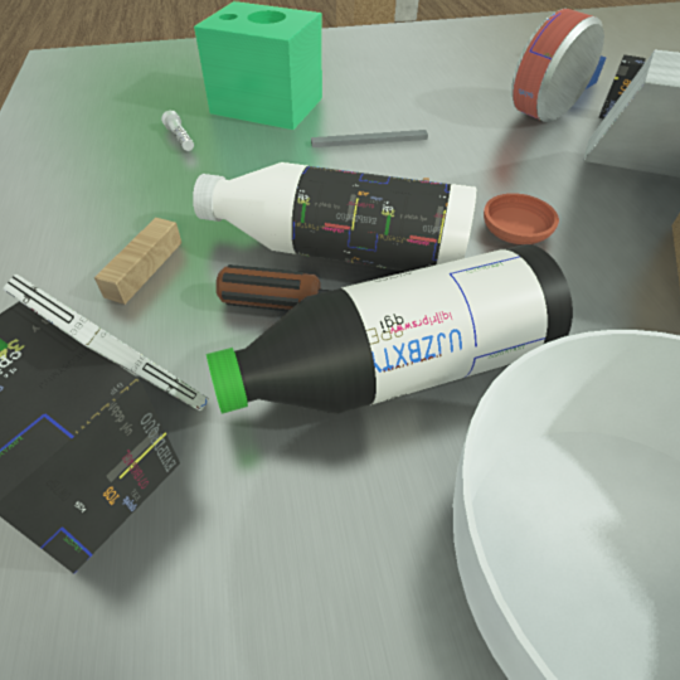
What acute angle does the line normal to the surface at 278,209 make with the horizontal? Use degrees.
34°
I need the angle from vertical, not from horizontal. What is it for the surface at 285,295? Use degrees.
38°
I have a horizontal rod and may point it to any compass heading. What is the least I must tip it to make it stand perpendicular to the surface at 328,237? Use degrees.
8°
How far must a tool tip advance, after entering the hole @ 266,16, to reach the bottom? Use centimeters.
0.9cm
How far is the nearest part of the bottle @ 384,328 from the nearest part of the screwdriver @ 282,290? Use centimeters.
1.1cm
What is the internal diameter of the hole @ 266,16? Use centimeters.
3.5cm
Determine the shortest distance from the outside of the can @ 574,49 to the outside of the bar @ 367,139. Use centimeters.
8.3cm
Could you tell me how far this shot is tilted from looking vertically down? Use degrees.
41°
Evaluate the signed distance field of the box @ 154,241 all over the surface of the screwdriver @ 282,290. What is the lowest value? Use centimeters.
5.2cm
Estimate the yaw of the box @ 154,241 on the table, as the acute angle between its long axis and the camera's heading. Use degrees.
20°
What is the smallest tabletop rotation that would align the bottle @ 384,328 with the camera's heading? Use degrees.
69°
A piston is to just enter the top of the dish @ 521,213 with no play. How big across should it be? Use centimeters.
4.6cm
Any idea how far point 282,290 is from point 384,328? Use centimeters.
9.1cm
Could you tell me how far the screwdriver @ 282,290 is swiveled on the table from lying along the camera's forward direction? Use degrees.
84°
